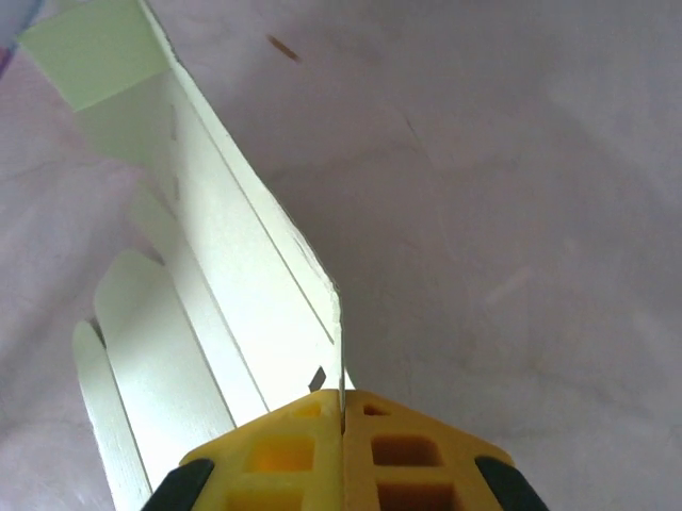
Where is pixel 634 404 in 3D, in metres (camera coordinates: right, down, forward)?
(0.134, 0.066, 0.186)

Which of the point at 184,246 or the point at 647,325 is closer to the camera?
the point at 647,325

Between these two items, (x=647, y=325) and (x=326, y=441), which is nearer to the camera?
(x=326, y=441)

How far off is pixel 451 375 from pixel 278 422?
0.165m

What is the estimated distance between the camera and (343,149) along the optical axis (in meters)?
0.279

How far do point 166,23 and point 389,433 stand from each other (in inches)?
17.33

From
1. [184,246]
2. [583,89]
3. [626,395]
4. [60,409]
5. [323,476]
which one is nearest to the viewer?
[323,476]

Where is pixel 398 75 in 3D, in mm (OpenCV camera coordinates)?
(41, -120, 274)

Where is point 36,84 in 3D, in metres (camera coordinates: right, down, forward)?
(-0.335, -0.193, 0.464)

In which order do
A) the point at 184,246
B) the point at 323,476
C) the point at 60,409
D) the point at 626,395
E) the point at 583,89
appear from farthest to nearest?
the point at 60,409 → the point at 184,246 → the point at 583,89 → the point at 626,395 → the point at 323,476

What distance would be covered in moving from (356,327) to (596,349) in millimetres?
122

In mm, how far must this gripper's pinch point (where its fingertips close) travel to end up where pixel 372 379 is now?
150

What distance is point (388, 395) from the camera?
0.760ft

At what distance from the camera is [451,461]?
0.062 metres

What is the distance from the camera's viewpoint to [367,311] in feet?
0.813

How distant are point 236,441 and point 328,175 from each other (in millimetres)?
227

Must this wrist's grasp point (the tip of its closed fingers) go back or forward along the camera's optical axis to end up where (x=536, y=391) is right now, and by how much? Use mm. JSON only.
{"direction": "forward", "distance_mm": 110}

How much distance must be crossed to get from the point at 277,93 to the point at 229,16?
4.10 inches

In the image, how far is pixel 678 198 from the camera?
19.6cm

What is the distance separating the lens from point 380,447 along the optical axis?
0.234 feet

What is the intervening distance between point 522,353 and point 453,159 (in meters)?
0.115

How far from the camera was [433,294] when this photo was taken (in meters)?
0.234

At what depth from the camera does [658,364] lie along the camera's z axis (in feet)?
0.610

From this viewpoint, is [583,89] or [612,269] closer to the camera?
[612,269]

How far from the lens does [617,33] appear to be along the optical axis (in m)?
0.224

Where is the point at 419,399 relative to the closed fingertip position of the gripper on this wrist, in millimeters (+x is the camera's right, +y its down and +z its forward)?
(43, 42, 132)

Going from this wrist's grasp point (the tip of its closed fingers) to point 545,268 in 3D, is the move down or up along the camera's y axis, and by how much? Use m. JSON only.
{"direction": "up", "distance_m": 0.029}
